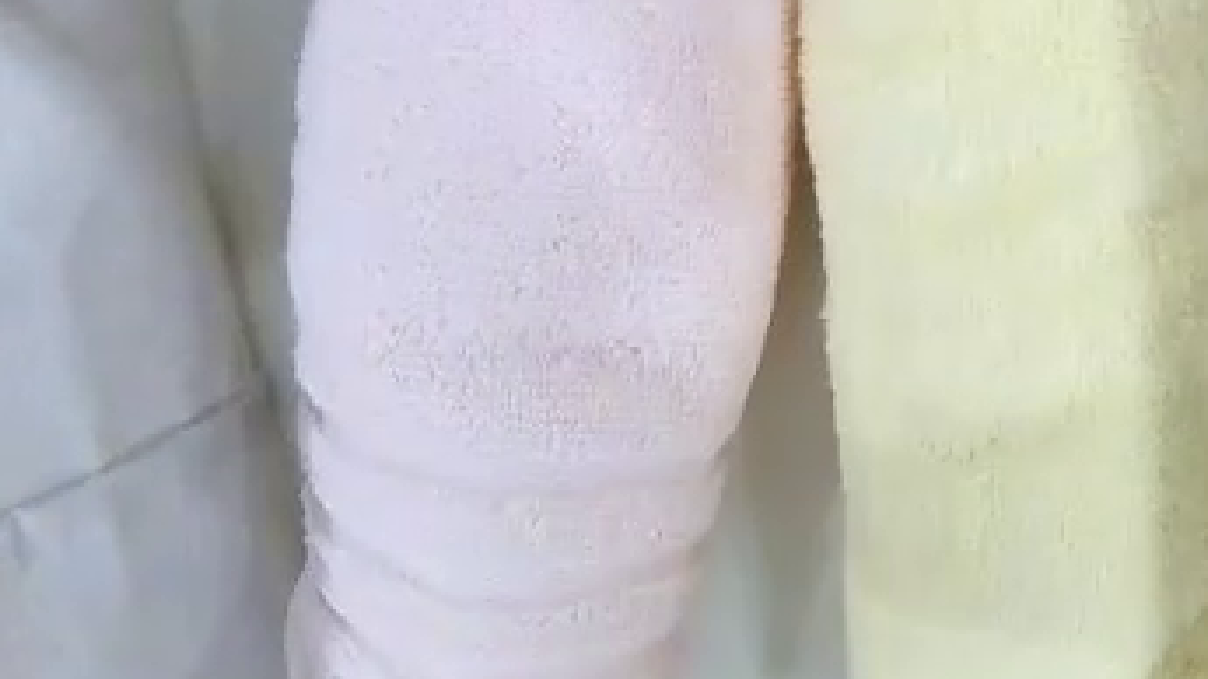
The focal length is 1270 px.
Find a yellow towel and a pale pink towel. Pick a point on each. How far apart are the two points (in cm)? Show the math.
Yellow towel: at (1052, 323), depth ~ 16.5 cm
Pale pink towel: at (544, 323), depth ~ 18.3 cm
Offset across the image ~ 7.0 cm
Depth offset = 18.3 - 16.5 = 1.8 cm
Straight-line distance = sqrt(offset across the image**2 + depth offset**2) = sqrt(7.0**2 + 1.8**2) = 7.2 cm
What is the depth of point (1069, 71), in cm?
15.0
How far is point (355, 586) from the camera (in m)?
0.210
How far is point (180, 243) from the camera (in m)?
0.235
